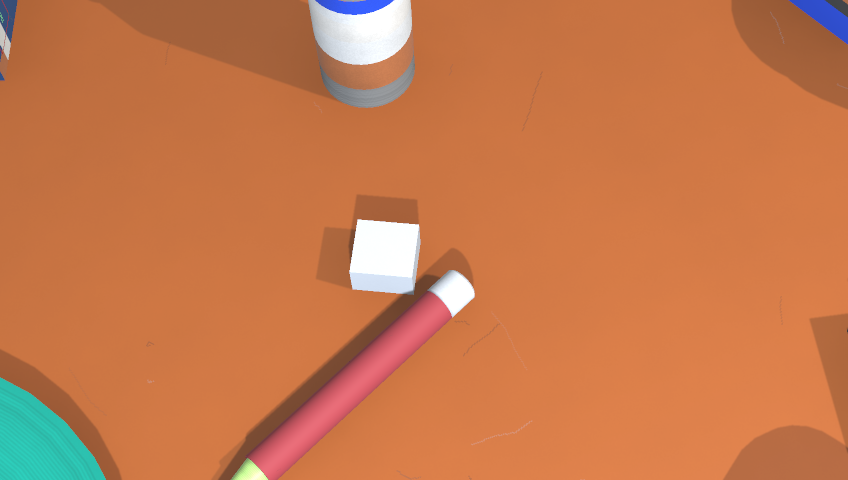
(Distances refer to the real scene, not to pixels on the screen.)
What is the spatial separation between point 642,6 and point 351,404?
247 millimetres

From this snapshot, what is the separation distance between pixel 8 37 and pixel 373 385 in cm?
25.7

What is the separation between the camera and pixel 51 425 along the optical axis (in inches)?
22.11

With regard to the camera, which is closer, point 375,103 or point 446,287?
point 446,287

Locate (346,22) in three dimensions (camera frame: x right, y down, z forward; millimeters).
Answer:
(-33, -92, 589)

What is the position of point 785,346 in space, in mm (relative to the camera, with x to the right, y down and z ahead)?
(152, 45, 583)

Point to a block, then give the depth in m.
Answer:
[385, 257], 0.590 m

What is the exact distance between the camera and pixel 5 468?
55.8cm

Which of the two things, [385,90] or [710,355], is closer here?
[710,355]

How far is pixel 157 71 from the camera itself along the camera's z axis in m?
0.660

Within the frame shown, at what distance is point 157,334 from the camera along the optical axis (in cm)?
59.5

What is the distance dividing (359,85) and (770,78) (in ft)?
0.629

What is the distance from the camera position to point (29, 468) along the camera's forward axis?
1.826 ft

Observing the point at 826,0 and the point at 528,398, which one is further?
the point at 826,0

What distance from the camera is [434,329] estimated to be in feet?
1.906

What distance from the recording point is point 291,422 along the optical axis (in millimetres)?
558

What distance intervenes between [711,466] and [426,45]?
0.787 feet

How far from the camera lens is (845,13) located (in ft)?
2.098
